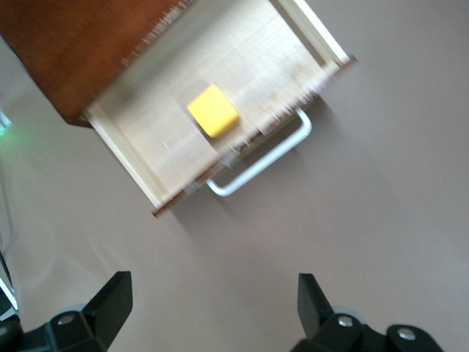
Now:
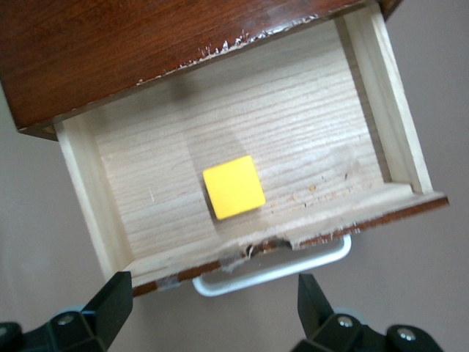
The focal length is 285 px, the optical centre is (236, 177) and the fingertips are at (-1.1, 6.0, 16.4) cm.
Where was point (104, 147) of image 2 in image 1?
[122, 124]
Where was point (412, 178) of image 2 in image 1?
[332, 55]
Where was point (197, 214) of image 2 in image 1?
[199, 145]
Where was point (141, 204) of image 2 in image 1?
[161, 153]
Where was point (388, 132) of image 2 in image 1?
[309, 33]
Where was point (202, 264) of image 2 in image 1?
[208, 166]
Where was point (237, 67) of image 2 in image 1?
[188, 31]
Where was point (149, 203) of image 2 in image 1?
[166, 151]
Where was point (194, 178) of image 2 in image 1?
[190, 122]
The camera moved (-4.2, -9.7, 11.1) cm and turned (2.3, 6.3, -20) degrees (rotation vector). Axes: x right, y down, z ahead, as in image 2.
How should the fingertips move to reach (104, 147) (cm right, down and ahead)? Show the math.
Same point in image 1: (122, 124)
Lens distortion: small
Without the rotation = (122, 124) rotated by (-2.3, -6.3, 20) degrees = (110, 91)
Disparity in y = 91 - 147 = -56 px
Pixels from centre = 91 - 177 = -86 px
Depth = (focal length × move down - pixels from centre × move ahead) / disparity = (285 × (-9.7) - (-86) × 11.1) / (-56) = (-2764.5 - (-954.6)) / (-56) = -1809.9 / (-56) = 32.3 cm
Right of the camera = (x - centre x) × depth / focal length = (104 - 236) × 32.3 / 285 = -15.0 cm
Down from the camera = (y - centre y) × depth / focal length = (147 - 177) × 32.3 / 285 = -3.4 cm
Offset = (right, down, depth) - fingertips = (-15.0, -3.4, 32.3) - (-1.1, 6.0, 16.4) = (-13.9, -9.4, 15.9) cm
Would the fingertips close on that exact spot? no
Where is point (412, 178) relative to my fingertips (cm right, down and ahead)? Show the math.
Same point in image 1: (332, 55)
Lens distortion: small
Without the rotation = (332, 55) rotated by (-2.3, -6.3, 20) degrees = (330, 105)
Disparity in x = 330 - 412 = -82 px
Pixels from centre = 330 - 236 = 94 px
Depth = (focal length × move right - pixels from centre × move ahead) / disparity = (285 × (-4.2) - 94 × 11.1) / (-82) = (-1197 - 1043.4) / (-82) = -2240.4 / (-82) = 27.3 cm
Right of the camera ≈ 17.1 cm
Down from the camera ≈ 0.1 cm
Offset = (right, down, depth) - fingertips = (17.1, 0.1, 27.3) - (-1.1, 6.0, 16.4) = (18.2, -5.9, 10.9) cm
Would the fingertips close on that exact spot? no
